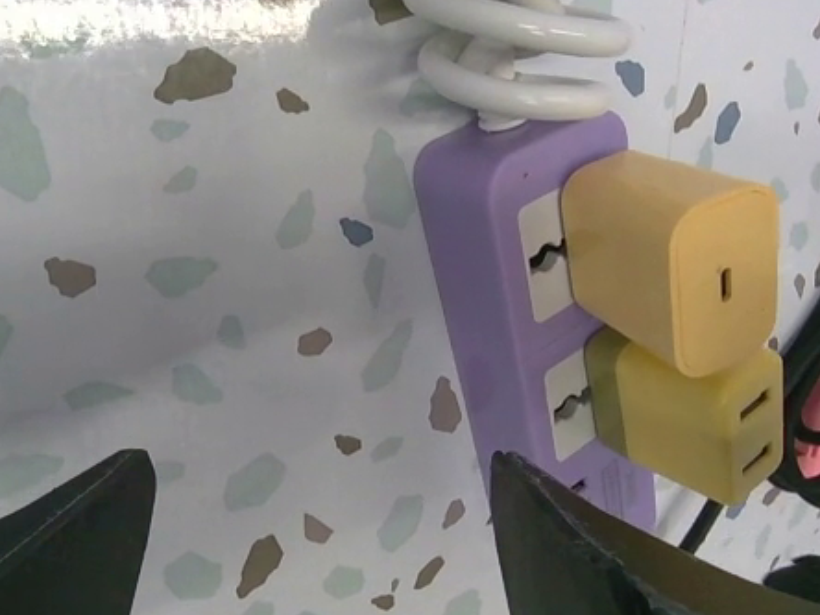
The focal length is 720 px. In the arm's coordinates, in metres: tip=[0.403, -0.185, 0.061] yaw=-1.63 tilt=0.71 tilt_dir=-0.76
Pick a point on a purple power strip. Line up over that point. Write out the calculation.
Purple power strip: pixel (477, 176)
Spot straight below the gripper: (234, 386)
Error right in the picture ≈ 0.054 m
Error up in the picture ≈ 0.054 m
Picture right, in the arm's axes = (cos(yaw), sin(yaw)) = (cos(-1.63), sin(-1.63)) = (-0.059, -0.998)
Picture up, in the arm's axes = (-sin(yaw), cos(yaw)) = (0.998, -0.059)
Move = error right × picture right + error up × picture up = 0.054 × (-0.059, -0.998) + 0.054 × (0.998, -0.059) = (0.051, -0.057) m
New position = tip + move = (0.403, -0.185) + (0.051, -0.057) = (0.454, -0.242) m
Length of the move = √(0.051² + (-0.057)²) = 0.076 m
Lined up already (within 0.02 m)? 0.076 ≥ 0.02, so no
